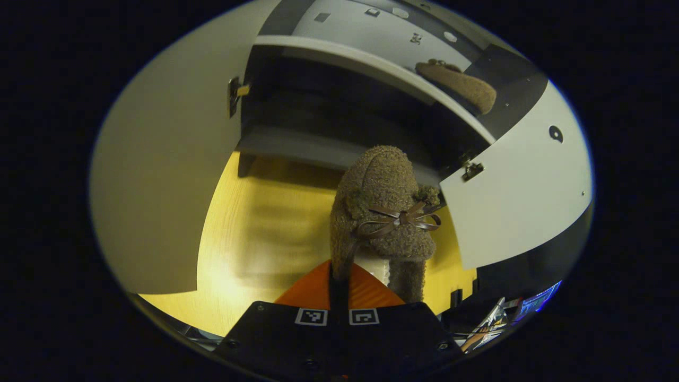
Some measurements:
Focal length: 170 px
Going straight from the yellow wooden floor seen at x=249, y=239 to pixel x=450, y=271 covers 65.1 cm.
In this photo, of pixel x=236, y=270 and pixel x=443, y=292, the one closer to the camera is pixel x=236, y=270.
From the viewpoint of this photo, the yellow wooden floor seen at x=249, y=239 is 27.6 cm away.
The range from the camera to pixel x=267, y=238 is 29.2 cm.
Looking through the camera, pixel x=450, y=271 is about 46.8 cm away.
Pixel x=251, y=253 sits 26.6 cm from the camera.
